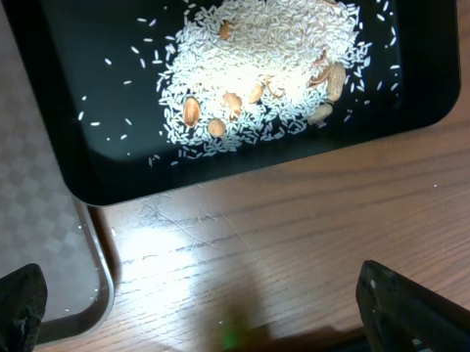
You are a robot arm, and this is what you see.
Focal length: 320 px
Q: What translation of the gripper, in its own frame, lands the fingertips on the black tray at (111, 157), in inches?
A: Left: 2.6 inches; down: 0.8 inches; forward: 6.3 inches
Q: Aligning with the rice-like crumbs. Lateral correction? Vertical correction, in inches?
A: Right: 1.8 inches; up: 1.8 inches
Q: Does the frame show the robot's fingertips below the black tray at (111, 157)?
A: Yes
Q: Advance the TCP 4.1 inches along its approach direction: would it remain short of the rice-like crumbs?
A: Yes
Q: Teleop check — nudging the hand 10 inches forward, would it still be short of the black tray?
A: No
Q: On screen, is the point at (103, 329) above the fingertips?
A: No
